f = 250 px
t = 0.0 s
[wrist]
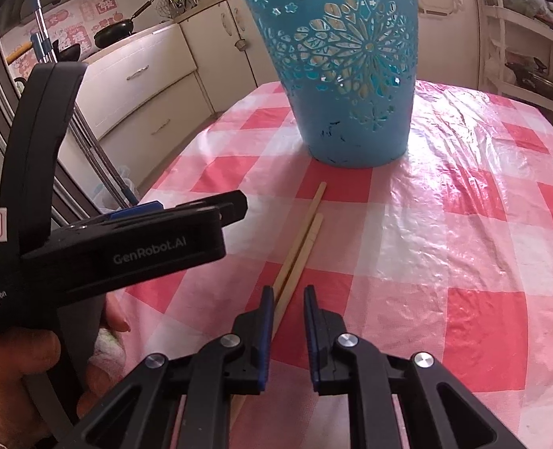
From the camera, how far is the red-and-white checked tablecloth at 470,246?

11.6 centimetres.

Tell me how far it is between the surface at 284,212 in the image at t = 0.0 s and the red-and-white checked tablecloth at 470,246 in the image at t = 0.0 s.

13.0 centimetres.

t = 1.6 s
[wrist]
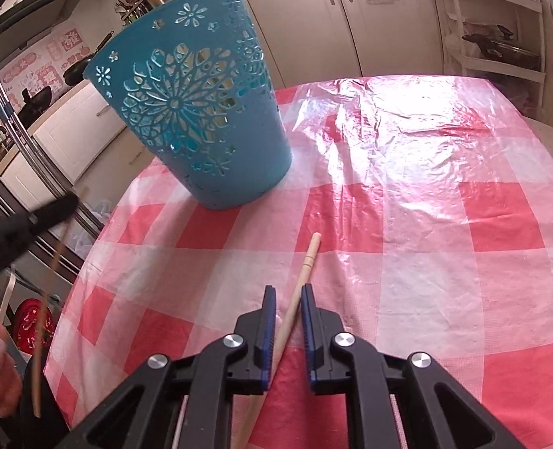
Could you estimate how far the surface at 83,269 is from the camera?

24.5 centimetres.

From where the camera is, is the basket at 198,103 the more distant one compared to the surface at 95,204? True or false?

False.

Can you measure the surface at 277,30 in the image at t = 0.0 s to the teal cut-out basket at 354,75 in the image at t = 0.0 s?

5.8 centimetres.

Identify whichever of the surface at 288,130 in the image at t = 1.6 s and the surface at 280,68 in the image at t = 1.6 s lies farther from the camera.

The surface at 280,68 in the image at t = 1.6 s.

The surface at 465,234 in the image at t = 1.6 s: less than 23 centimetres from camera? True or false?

True.

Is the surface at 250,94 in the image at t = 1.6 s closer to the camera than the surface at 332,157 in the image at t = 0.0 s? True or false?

True.

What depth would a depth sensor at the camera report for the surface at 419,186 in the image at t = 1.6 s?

14.5 centimetres.

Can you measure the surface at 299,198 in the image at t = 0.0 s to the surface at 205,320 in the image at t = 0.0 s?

10.9 centimetres.

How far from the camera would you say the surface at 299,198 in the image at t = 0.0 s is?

18.4 centimetres.

